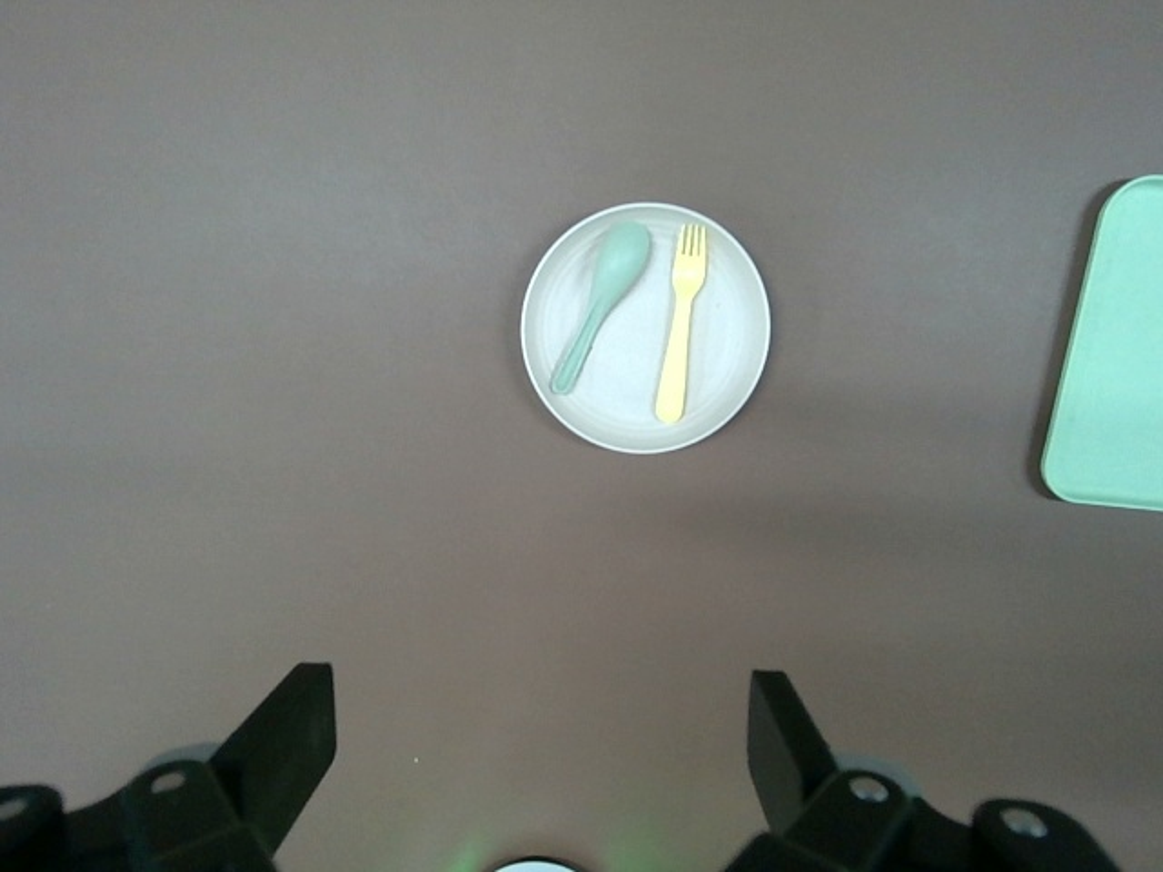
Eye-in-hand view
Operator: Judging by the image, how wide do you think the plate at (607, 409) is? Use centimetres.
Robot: Around 19.9 cm
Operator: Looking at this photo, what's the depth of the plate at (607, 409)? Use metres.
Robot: Around 0.596 m
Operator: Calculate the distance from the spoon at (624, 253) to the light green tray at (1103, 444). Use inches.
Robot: Around 17.0 in
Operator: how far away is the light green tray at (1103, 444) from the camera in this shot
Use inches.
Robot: Around 23.0 in
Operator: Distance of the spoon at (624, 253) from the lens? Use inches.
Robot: Around 21.7 in
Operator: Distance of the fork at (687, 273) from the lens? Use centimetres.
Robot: Around 56.5 cm
